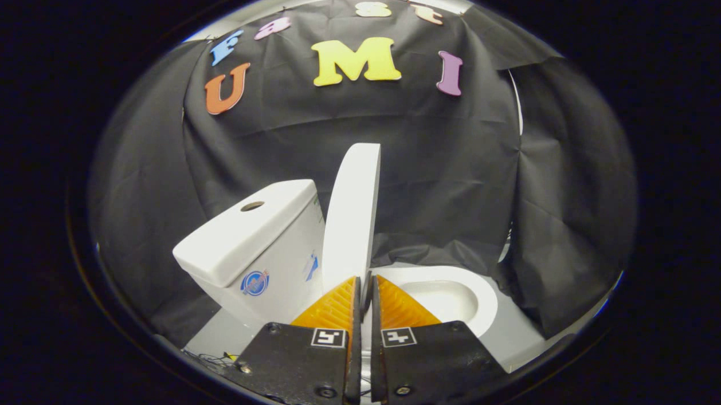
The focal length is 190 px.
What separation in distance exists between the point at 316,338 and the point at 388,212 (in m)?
1.007

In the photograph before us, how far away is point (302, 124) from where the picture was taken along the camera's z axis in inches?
31.18

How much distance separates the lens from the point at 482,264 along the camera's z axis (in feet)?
3.333

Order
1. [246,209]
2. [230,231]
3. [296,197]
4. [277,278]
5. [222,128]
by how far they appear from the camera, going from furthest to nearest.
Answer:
[222,128]
[296,197]
[246,209]
[277,278]
[230,231]

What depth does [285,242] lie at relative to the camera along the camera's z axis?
29.1 centimetres

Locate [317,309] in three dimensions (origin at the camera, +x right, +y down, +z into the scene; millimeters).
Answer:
(-27, 75, 92)

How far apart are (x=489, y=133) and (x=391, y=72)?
24.49 inches

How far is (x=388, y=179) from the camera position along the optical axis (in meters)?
0.958

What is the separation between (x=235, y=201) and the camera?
930 mm

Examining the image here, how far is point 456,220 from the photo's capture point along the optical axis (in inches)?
39.98

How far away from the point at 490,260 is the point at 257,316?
1.367 meters

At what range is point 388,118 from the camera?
790mm

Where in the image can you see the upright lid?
[351, 215]

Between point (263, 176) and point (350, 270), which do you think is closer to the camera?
point (350, 270)

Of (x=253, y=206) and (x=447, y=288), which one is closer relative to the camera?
(x=253, y=206)

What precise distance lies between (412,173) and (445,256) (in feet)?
2.224

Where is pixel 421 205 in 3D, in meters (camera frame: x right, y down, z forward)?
(0.349, 0.018, 1.020)

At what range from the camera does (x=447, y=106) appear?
0.739 meters
